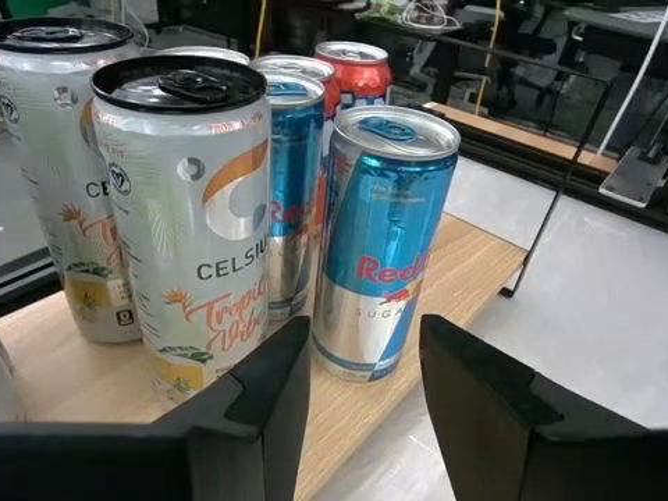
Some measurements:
Prompt: How far off is the spot at (163, 81) from whoever took this picture?
Response: Somewhere near 0.133m.

Prompt: Depth estimate for the spot at (354, 85), please.
Response: About 0.305m.

Prompt: So how far is the spot at (304, 196) from the spot at (354, 85)?
Response: That's roughly 0.129m.

Prompt: Can you estimate how far the spot at (356, 145) is from the spot at (163, 81)?
Response: Somewhere around 0.069m.

Prompt: Which is further into the scene, the spot at (304, 196) or the spot at (265, 284)?
Response: My answer is the spot at (304, 196).

Prompt: Seen from the camera, which is farther off, the spot at (356, 145) or the spot at (180, 231)?
Response: The spot at (356, 145), by depth.

Prompt: Looking at this photo, what's the depth of the spot at (59, 22)?
Response: About 0.170m from the camera.

